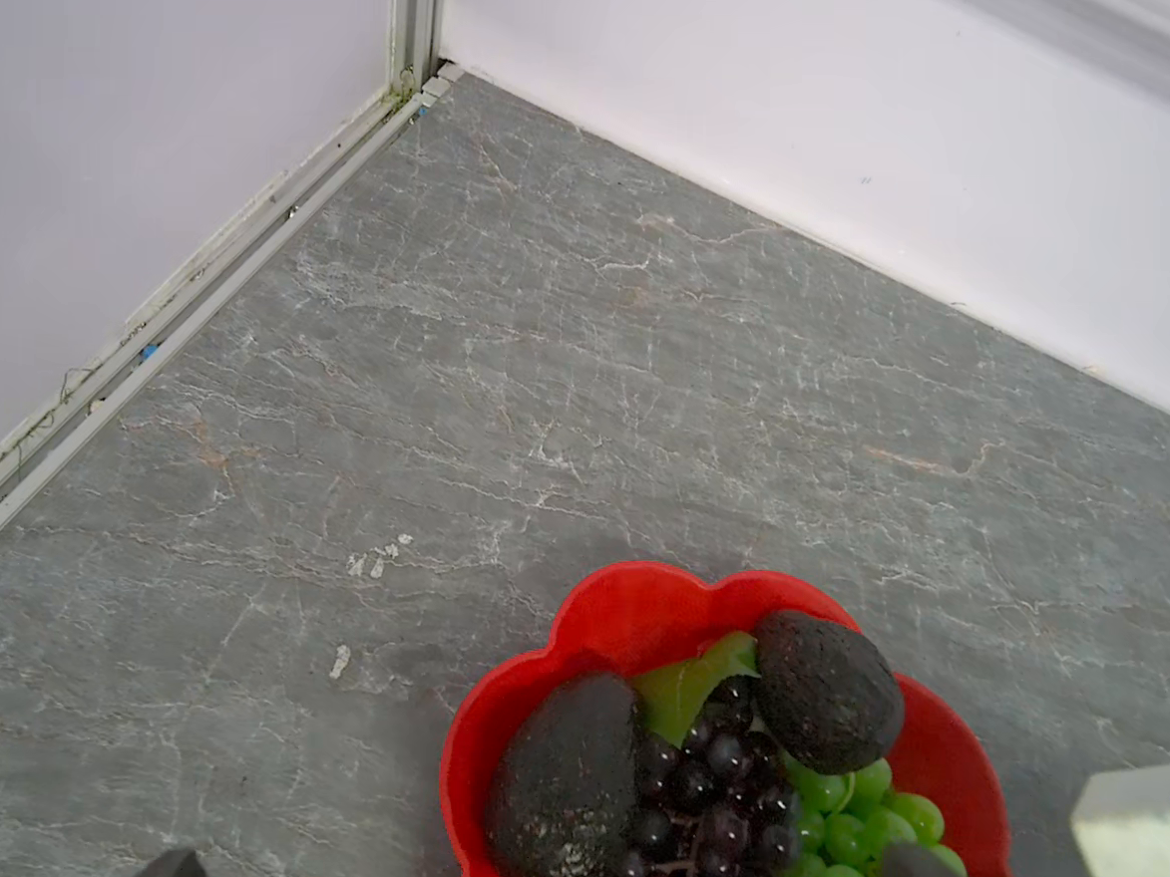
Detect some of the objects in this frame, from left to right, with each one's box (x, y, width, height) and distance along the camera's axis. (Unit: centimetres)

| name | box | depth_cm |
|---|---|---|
| green leaf | [631, 631, 127, 114] | 28.3 |
| dark avocado | [753, 610, 152, 164] | 25.4 |

